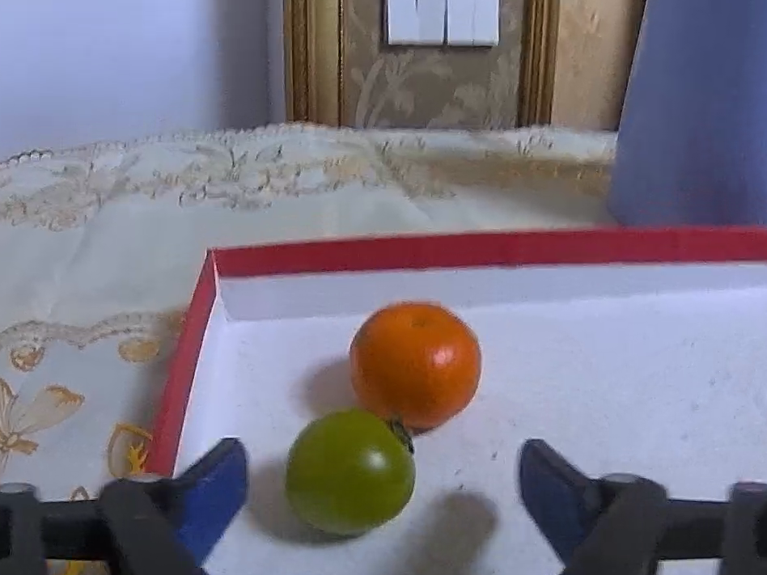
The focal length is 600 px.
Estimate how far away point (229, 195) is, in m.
0.390
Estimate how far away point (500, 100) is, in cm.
86.4
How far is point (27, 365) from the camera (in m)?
0.226
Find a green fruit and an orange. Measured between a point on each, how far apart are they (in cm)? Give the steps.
Green fruit: at (350, 468), depth ≈ 15.1 cm
Orange: at (413, 358), depth ≈ 18.9 cm
Difference in the image plane ≈ 3.1 cm
Depth difference = 18.9 - 15.1 = 3.8 cm
Straight-line distance = √(difference in the image plane² + depth difference²) = √(3.1² + 3.8²) = 4.9 cm
